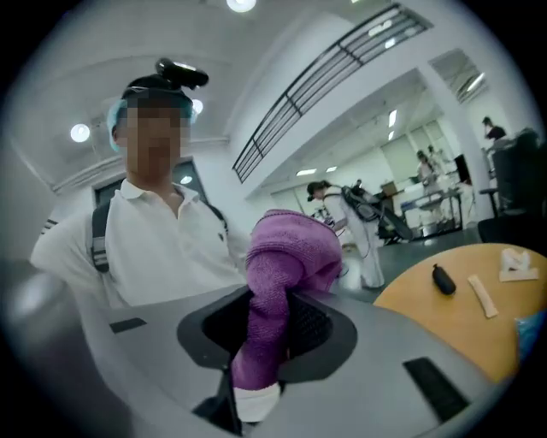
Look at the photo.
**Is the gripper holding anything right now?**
Yes, it has a bunched-up purple fabric item with a white end between its jaws.

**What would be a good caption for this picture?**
A person wearing head-mounted gear stands behind a gripper in a busy, white-walled workspace.

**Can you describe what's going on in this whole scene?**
A fisheye view shows a person in a white polo shirt, with a device strapped to their head and their face pixelated, standing close behind a gray gripper. Behind them is a bright, high-ceilinged room with a railed upper level and several other people in the background. A round wooden table with a few small items on it stands to the right.

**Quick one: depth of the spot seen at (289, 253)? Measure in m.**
0.09

